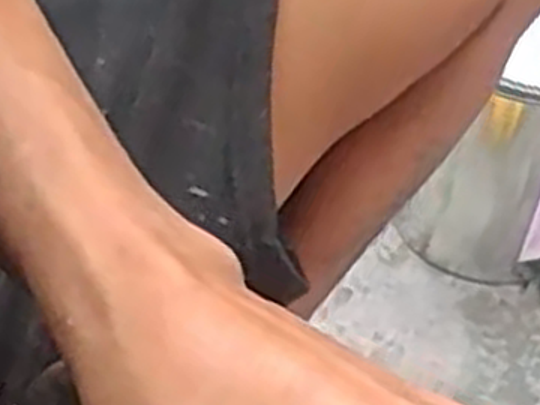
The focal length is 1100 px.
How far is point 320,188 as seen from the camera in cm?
51.8

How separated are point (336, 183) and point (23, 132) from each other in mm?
245

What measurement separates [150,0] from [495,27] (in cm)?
15.4

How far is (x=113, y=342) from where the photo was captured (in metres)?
0.252

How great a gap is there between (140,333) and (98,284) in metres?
0.018

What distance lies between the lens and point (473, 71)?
0.498 metres

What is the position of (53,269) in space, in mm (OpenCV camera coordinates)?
(-52, 16, 264)

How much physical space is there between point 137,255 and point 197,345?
3.1 cm

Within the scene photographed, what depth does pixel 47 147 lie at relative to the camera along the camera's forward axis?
289 millimetres

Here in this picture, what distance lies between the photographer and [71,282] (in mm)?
261

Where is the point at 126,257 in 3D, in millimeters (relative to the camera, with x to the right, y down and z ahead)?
(-34, 13, 262)

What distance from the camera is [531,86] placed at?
726mm

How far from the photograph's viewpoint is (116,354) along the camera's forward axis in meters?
0.250

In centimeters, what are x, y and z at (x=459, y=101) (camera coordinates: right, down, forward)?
(8.8, -4.7, 50.5)

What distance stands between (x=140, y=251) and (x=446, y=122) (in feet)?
0.904

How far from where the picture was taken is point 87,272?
0.260 meters

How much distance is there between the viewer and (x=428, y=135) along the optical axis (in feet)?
1.677

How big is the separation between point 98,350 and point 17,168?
0.058 metres
